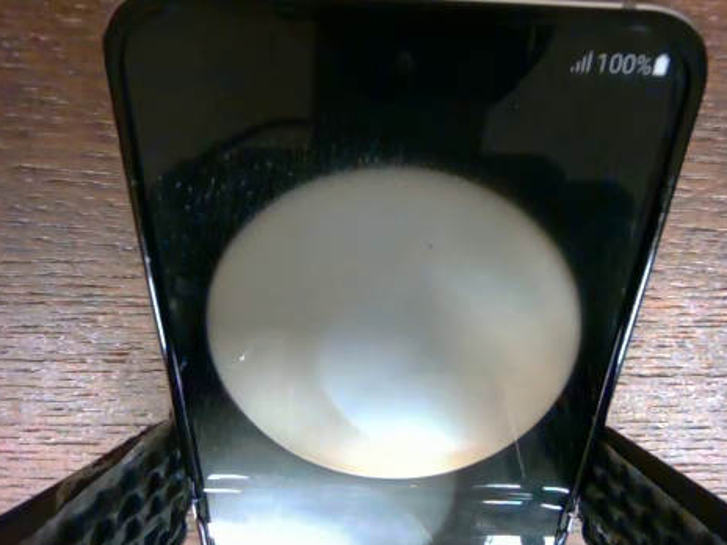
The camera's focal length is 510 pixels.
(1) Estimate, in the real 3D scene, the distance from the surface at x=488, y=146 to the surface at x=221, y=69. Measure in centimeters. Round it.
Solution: Around 3 centimeters
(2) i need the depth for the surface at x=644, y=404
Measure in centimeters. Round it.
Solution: Around 9 centimeters
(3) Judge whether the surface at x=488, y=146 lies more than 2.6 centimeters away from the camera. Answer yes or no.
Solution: Yes
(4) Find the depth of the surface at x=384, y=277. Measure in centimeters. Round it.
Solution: Around 7 centimeters
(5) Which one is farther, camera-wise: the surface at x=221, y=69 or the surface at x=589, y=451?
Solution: The surface at x=589, y=451
